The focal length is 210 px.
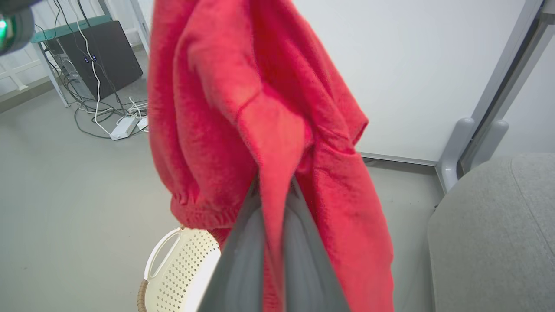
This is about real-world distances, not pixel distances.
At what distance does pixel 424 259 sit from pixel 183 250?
1.920 ft

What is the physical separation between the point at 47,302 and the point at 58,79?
5.446ft

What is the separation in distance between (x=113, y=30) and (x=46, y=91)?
1003 mm

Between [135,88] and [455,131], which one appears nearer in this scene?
[455,131]

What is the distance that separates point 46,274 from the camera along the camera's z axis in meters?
0.57

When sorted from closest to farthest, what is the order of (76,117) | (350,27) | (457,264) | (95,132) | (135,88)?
1. (457,264)
2. (350,27)
3. (95,132)
4. (76,117)
5. (135,88)

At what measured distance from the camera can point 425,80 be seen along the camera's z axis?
1.677 ft

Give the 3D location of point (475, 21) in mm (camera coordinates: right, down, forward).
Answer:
(412, -275, 408)

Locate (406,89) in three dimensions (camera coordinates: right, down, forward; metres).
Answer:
(0.340, -0.169, 0.540)

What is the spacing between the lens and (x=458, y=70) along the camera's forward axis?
0.47 m

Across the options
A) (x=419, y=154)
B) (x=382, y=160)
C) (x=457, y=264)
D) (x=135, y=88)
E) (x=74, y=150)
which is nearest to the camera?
(x=457, y=264)

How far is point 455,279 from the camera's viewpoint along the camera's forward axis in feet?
0.99

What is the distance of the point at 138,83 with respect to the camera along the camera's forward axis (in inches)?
70.27

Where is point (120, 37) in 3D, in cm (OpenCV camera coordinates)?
(-126.7, -96.1, 166.4)

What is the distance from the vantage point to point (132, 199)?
758 mm

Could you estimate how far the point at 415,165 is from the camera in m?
0.74

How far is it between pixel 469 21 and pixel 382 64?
0.594ft

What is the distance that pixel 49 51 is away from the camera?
1.27m

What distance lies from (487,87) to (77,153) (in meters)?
1.61

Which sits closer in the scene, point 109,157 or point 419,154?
point 419,154

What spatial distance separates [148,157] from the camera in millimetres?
935

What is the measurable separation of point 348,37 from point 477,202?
0.43 m

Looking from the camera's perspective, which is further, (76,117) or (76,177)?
(76,117)
